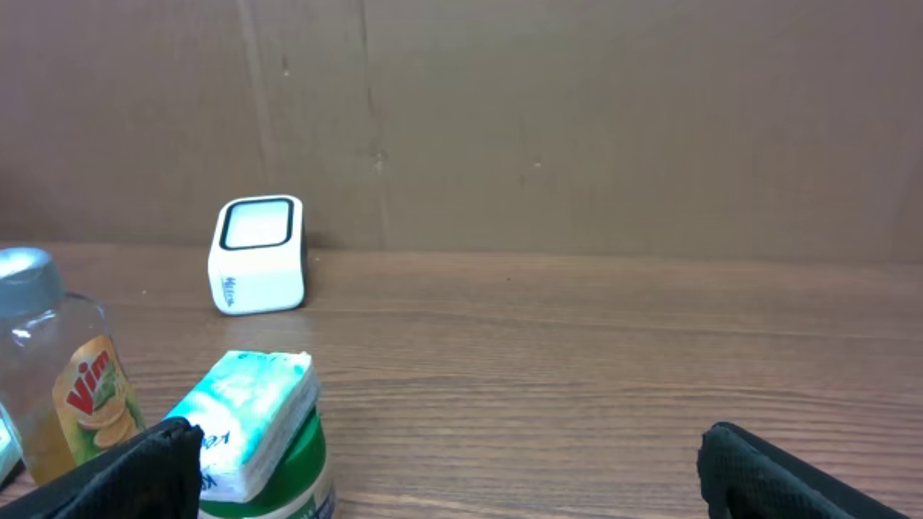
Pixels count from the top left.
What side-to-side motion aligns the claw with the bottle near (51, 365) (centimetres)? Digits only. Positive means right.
-20.9
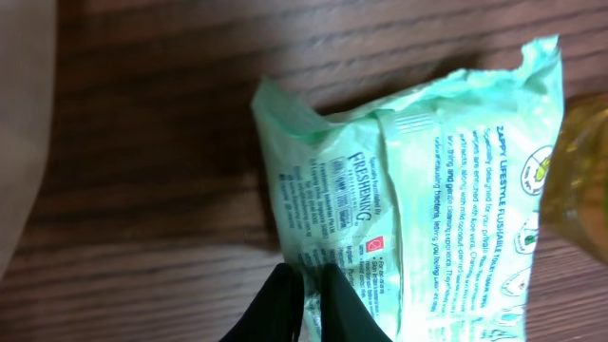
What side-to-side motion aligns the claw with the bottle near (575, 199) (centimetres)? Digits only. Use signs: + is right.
+10.0
